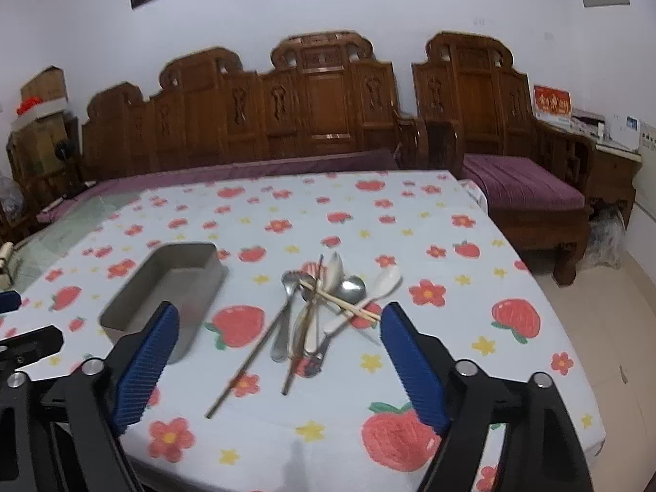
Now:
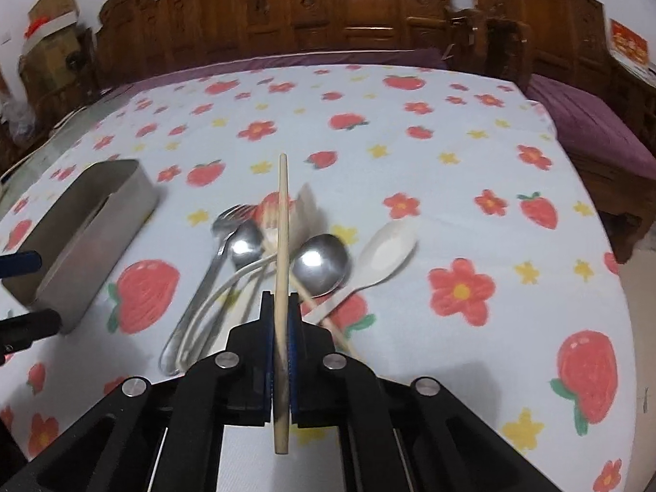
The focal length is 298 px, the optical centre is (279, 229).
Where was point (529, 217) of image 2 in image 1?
[461, 254]
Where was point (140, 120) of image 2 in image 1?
[165, 215]
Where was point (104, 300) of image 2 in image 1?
[205, 333]
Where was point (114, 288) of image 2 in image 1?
[211, 325]
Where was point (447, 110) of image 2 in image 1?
[402, 202]
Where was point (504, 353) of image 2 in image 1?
[458, 315]
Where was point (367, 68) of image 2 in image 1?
[341, 176]
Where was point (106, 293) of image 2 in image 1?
[205, 329]
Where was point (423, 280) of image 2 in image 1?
[406, 291]
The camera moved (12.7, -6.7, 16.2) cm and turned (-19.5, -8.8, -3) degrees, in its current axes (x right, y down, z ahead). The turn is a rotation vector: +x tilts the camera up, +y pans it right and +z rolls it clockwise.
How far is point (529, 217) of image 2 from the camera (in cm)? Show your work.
In image 1: (461, 254)
Lens distortion: too large to triangulate
Depth ≈ 21.1 cm
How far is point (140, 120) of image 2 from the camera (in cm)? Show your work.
In image 1: (165, 215)
Lens distortion: too large to triangulate
Depth ≈ 58.2 cm
